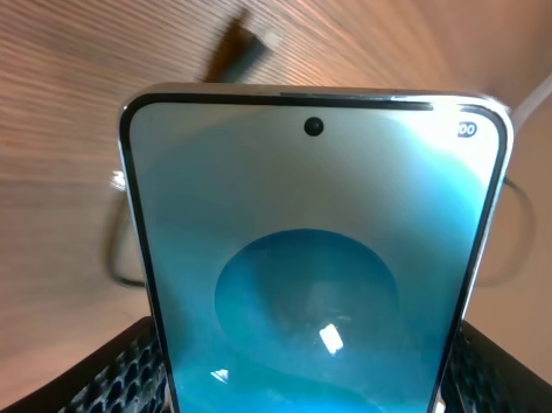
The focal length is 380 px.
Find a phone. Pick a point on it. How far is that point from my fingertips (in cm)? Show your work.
Where the fingertips would meet: at (301, 338), depth ≈ 9.5 cm
Phone: at (313, 191), depth ≈ 7.1 cm
Forward = object depth - fingertip depth = 7.1 - 9.5 = -2.4 cm
Right of the fingertips ≈ 0.2 cm
Down from the fingertips ≈ -3.6 cm
Straight-line distance = sqrt(forward^2 + right^2 + down^2) = sqrt((-2.4)^2 + 0.2^2 + (-3.6)^2) = 4.3 cm
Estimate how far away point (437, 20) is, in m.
0.270
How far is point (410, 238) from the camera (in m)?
0.075
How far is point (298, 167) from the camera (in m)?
0.069
